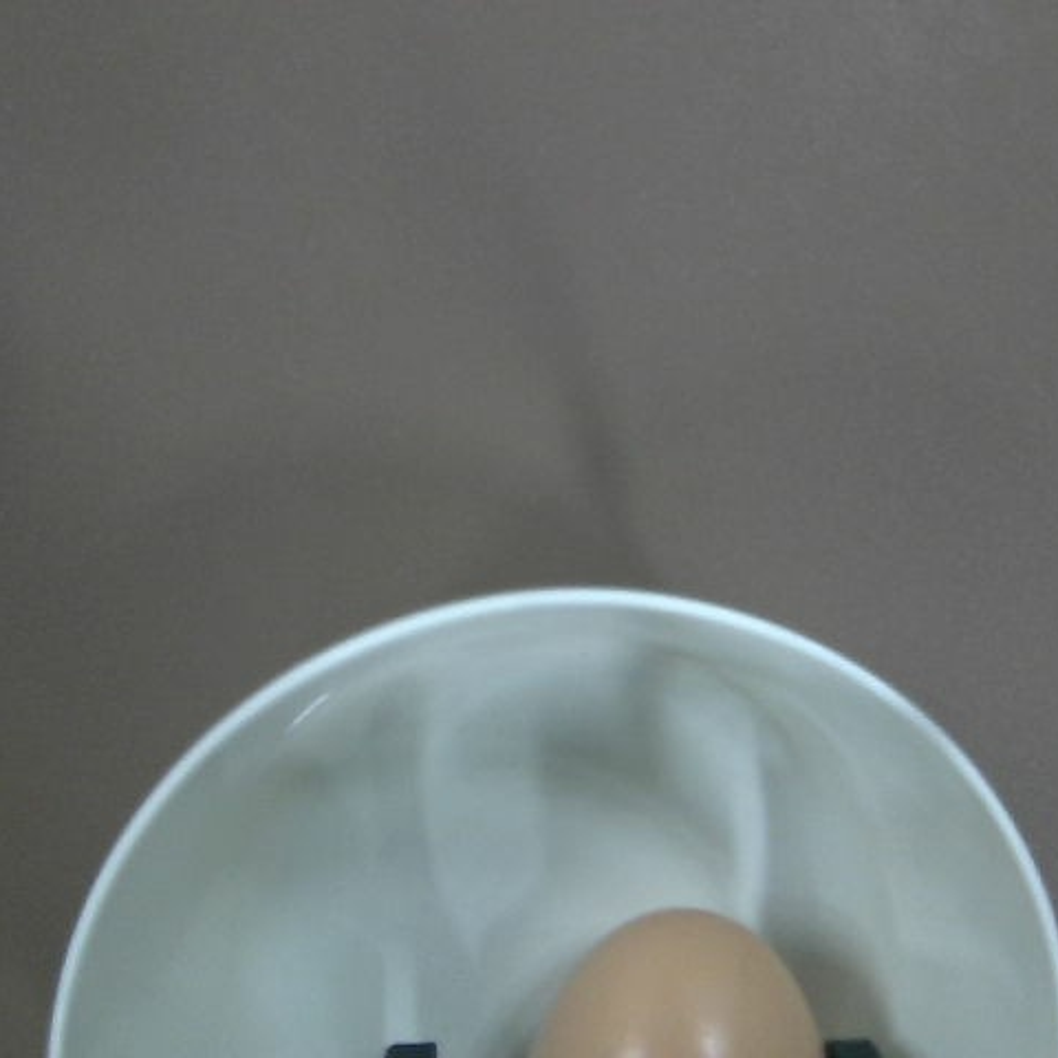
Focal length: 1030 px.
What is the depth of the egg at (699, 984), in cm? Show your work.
True size ≈ 3.4 cm
Edge pixels: (567, 984), (796, 984)
Size in the image = 796 - 567 = 229 px
Depth = focal length · true size / size in the image = 1030 · 3.4 / 229 = 15.3 cm
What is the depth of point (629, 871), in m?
0.164
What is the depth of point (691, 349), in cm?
16.9
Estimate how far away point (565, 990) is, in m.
0.156
